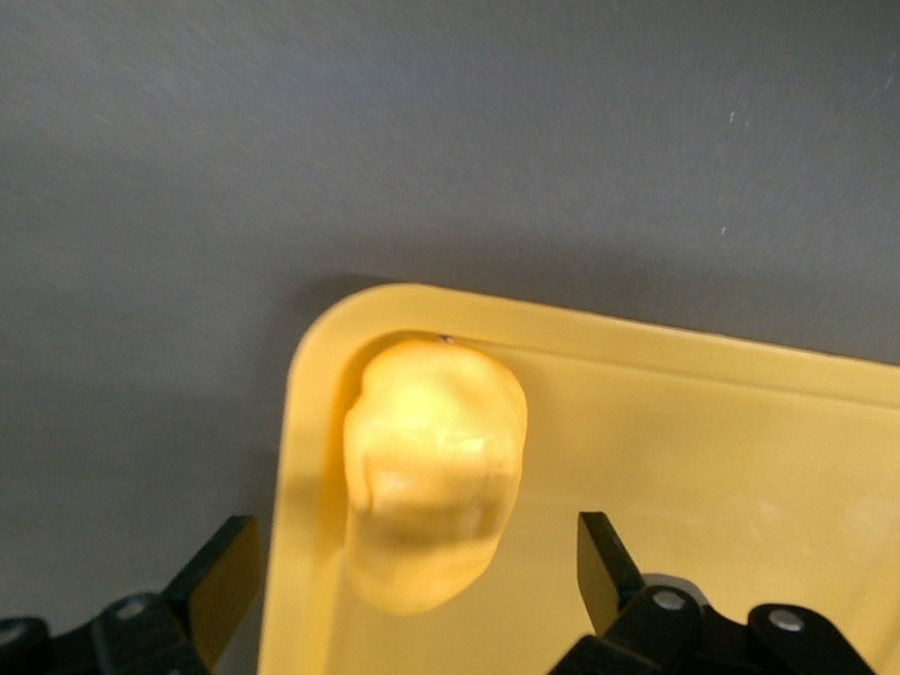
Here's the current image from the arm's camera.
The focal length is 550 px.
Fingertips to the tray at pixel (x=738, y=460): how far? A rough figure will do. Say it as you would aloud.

Fourteen centimetres

